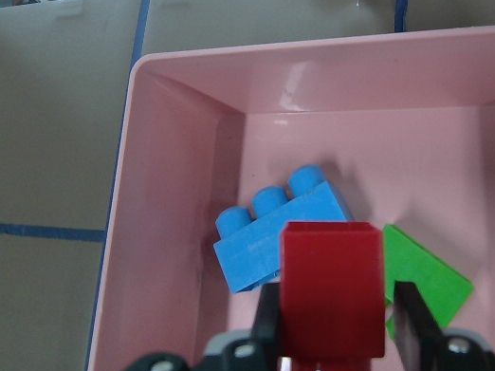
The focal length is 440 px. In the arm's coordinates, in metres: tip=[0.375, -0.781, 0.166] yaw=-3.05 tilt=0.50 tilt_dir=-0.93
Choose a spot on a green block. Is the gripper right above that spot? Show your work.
Green block: pixel (446, 288)
Spot straight below the gripper: (337, 307)
Offset right in the image ≈ 0.039 m
Offset up in the image ≈ 0.005 m
Image right, in the arm's axes = (cos(yaw), sin(yaw)) = (cos(-3.05), sin(-3.05)) = (-0.996, -0.091)
Image up, in the arm's axes = (-sin(yaw), cos(yaw)) = (0.091, -0.996)
Move = offset right * image right + offset up * image up = 0.039 * (-0.996, -0.091) + 0.005 * (0.091, -0.996) = (-0.038, -0.009) m
New position = tip + move = (0.375, -0.781) + (-0.038, -0.009) = (0.337, -0.790) m
Length of the move = sqrt((-0.038)^2 + (-0.009)^2) = 0.039 m
Lined up (within 0.02 m)? 0.039 >= 0.02, so no
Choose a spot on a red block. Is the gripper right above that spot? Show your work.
Red block: pixel (332, 260)
Spot straight below the gripper: (337, 307)
Offset right in the image ≈ 0.004 m
Offset up in the image ≈ 0.015 m
Image right, in the arm's axes = (cos(yaw), sin(yaw)) = (cos(-3.05), sin(-3.05)) = (-0.996, -0.091)
Image up, in the arm's axes = (-sin(yaw), cos(yaw)) = (0.091, -0.996)
Move = offset right * image right + offset up * image up = 0.004 * (-0.996, -0.091) + 0.015 * (0.091, -0.996) = (-0.003, -0.015) m
New position = tip + move = (0.375, -0.781) + (-0.003, -0.015) = (0.372, -0.796) m
Length of the move = sqrt((-0.003)^2 + (-0.015)^2) = 0.015 m
Lined up (within 0.02 m)? 0.015 < 0.02, so yes
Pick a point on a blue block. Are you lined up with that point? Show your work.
Blue block: pixel (247, 250)
Spot straight below the gripper: (337, 307)
Offset right in the image ≈ -0.089 m
Offset up in the image ≈ 0.032 m
Image right, in the arm's axes = (cos(yaw), sin(yaw)) = (cos(-3.05), sin(-3.05)) = (-0.996, -0.091)
Image up, in the arm's axes = (-sin(yaw), cos(yaw)) = (0.091, -0.996)
Move = offset right * image right + offset up * image up = -0.089 * (-0.996, -0.091) + 0.032 * (0.091, -0.996) = (0.092, -0.024) m
New position = tip + move = (0.375, -0.781) + (0.092, -0.024) = (0.467, -0.805) m
Length of the move = sqrt(0.092^2 + (-0.024)^2) = 0.095 m
Lined up (within 0.02 m)? 0.095 >= 0.02, so no
